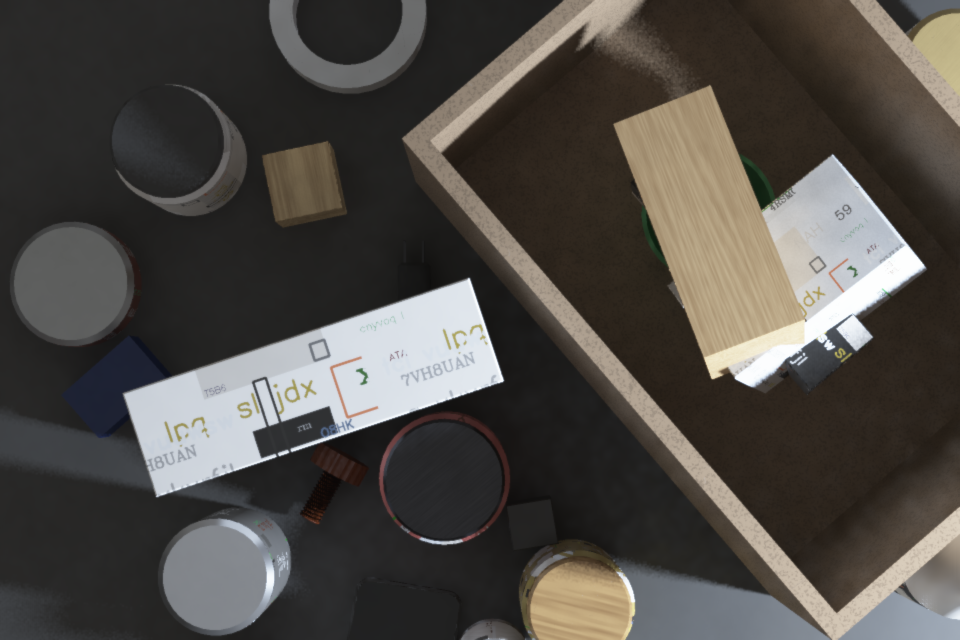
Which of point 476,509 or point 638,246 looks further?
point 638,246

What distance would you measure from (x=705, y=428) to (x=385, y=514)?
0.230 m

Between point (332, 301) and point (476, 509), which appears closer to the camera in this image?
point (476, 509)

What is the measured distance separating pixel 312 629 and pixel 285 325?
0.212 metres

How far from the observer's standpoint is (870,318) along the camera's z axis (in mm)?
1235

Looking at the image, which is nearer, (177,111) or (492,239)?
(492,239)

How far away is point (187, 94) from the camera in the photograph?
44.73 inches

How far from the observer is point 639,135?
1.045 meters

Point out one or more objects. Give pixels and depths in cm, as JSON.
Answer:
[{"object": "bolt", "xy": [331, 478], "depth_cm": 121.0}, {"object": "block", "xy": [110, 383], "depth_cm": 120.3}]

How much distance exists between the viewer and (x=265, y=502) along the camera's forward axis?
1234 mm

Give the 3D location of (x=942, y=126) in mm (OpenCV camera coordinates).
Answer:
(273, -114, 1047)

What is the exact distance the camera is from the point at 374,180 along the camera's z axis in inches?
48.89

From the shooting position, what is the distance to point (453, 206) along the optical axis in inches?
42.38

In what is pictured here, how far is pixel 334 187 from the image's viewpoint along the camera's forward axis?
1195mm

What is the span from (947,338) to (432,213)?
0.369 meters

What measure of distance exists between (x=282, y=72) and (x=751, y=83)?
32.9cm

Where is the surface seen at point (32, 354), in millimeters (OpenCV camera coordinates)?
(-312, 24, 1237)

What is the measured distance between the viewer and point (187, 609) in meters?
1.122
